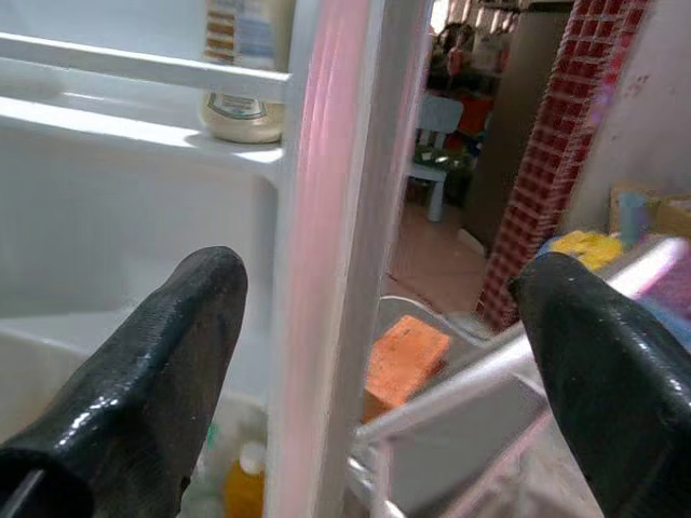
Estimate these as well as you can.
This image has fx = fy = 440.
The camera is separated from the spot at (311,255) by 28 cm.
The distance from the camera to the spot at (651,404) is 6 cm.
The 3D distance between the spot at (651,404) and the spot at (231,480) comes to 47 cm.
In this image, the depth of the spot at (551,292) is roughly 9 cm.
